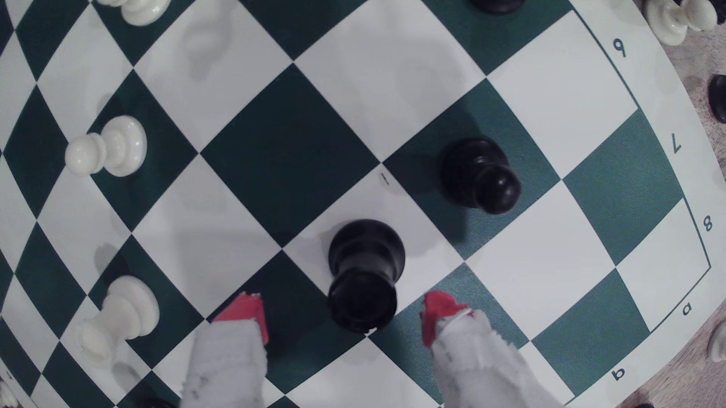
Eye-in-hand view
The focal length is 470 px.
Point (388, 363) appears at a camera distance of one hundred thirty-eight millimetres.
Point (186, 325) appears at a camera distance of one hundred thirty-five millimetres.
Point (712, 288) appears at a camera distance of one hundred thirty-four millimetres.
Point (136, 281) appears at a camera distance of one hundred thirty millimetres.
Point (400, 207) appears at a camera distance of one hundred twenty-six millimetres.
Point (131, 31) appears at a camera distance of one hundred twelve millimetres.
